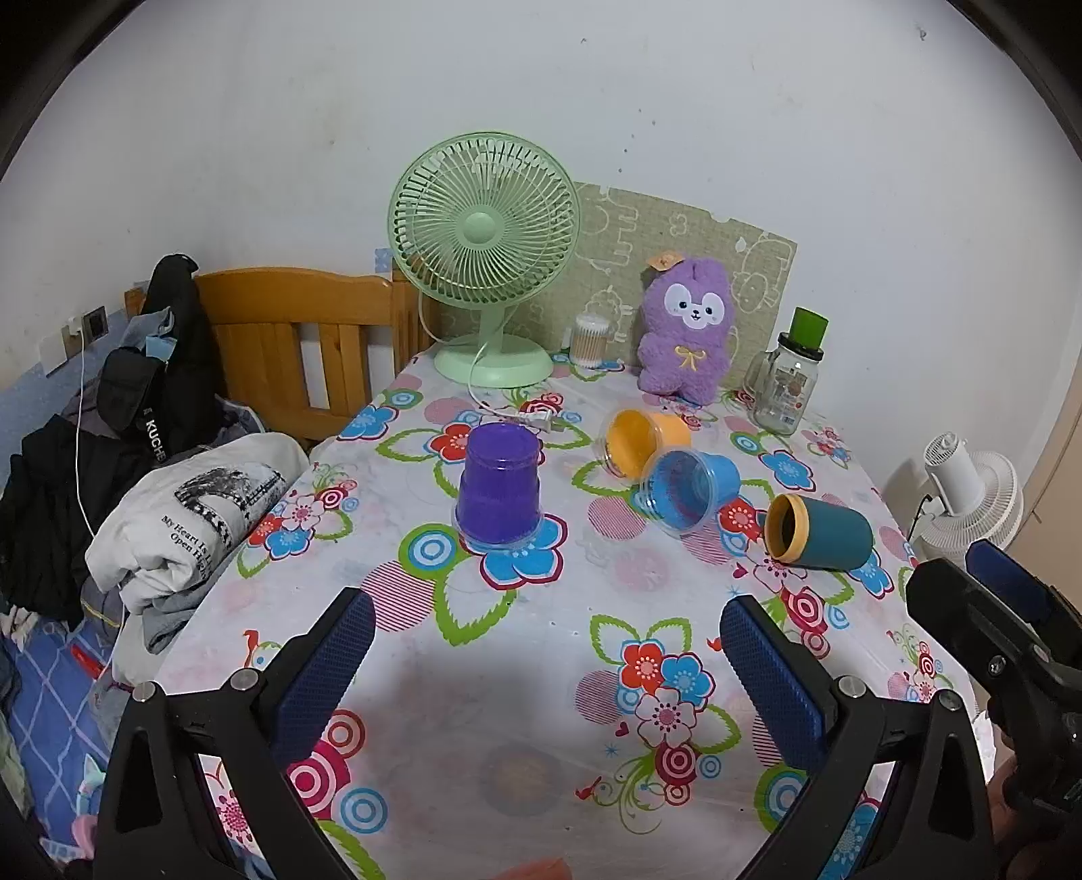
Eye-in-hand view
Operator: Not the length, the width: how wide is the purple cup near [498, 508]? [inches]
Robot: 2.3
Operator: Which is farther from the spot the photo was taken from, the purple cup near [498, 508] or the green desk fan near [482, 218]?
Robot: green desk fan
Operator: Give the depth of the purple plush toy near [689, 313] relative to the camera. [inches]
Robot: 21.3
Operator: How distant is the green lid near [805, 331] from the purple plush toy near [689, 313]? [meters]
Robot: 0.174
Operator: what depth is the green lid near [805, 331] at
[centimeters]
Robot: 47.5
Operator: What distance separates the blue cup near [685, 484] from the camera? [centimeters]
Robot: 39.3
